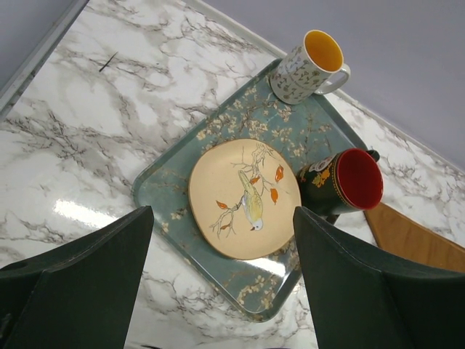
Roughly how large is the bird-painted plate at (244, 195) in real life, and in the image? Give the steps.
Real span ≈ 19.5 cm
Edge pixels: (218, 145), (272, 252)
Apparent span = sqrt((272 - 218)^2 + (252 - 145)^2) = 120 px
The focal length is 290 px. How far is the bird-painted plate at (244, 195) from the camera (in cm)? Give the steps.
Distance = focal length * real span / apparent span = 290 * 19.5 / 120 = 47.1 cm
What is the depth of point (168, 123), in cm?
48.0
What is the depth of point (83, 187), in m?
0.40
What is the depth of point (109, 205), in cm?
41.1
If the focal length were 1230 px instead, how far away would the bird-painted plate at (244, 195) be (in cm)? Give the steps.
Distance = focal length * real span / apparent span = 1230 * 19.5 / 120 = 199.9 cm
